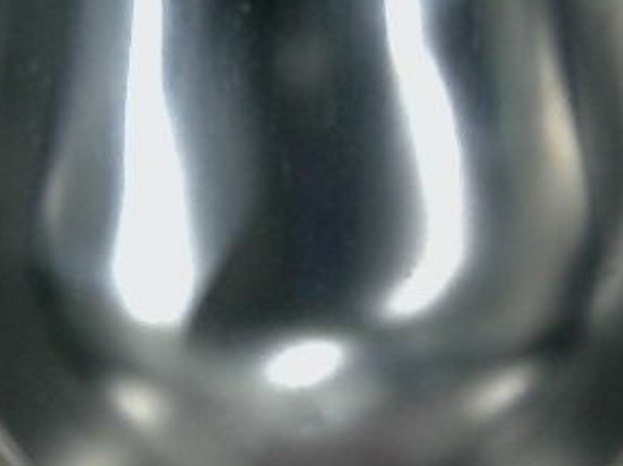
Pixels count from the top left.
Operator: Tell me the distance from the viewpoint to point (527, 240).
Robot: It's 0.109 m away.
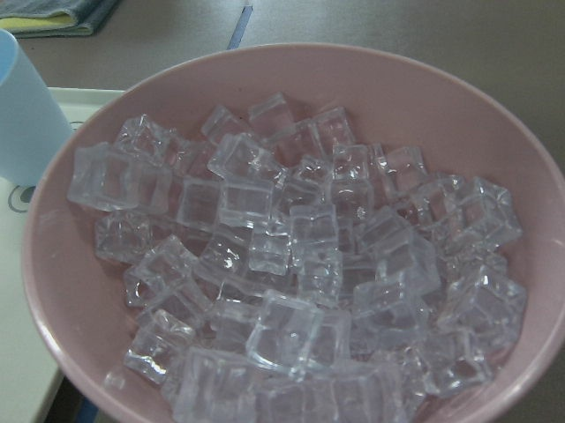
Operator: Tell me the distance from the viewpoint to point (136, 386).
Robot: It's 0.138 m away.
